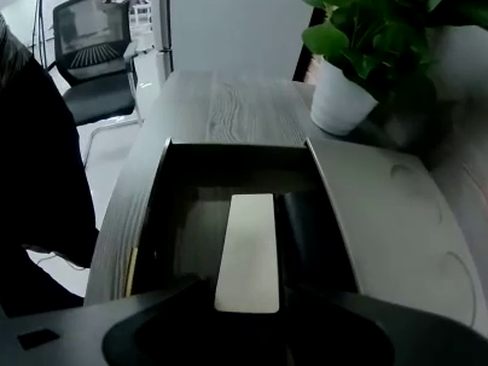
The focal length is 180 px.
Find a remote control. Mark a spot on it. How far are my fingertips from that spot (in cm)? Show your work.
Where the fingertips would meet: pixel (232, 281), depth ≈ 10.7 cm
Remote control: pixel (248, 244), depth ≈ 11.9 cm
Forward = object depth - fingertip depth = 11.9 - 10.7 = 1.2 cm
Right of the fingertips ≈ 1.0 cm
Down from the fingertips ≈ -2.1 cm
Total distance = sqrt(forward^2 + right^2 + down^2) = sqrt(1.2^2 + 1.0^2 + (-2.1)^2) = 2.6 cm
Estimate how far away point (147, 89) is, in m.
1.630
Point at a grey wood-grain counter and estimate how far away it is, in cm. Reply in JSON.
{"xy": [216, 111], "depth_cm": 26.0}
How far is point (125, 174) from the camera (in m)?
0.176
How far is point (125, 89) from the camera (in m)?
0.791
